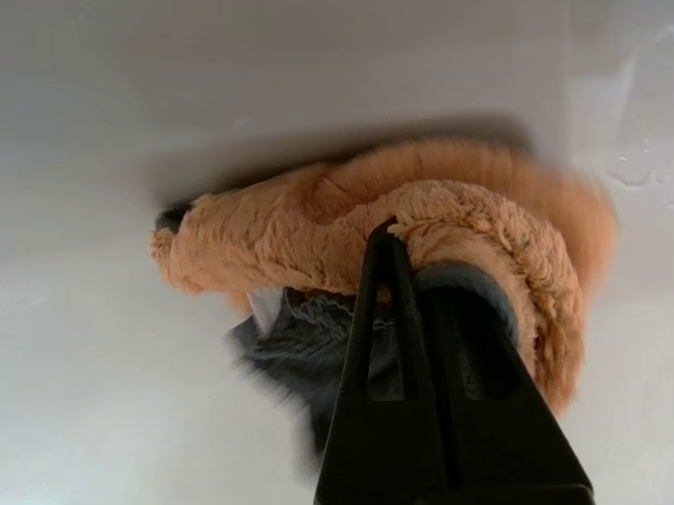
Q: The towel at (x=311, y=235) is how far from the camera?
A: 154 millimetres or so.
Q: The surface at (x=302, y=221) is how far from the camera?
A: 157 millimetres or so.
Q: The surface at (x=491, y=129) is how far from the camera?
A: 202 millimetres or so.
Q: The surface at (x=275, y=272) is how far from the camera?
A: 165 millimetres or so.
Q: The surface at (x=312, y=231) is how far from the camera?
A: 154 millimetres or so.
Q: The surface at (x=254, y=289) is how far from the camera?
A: 173 millimetres or so.
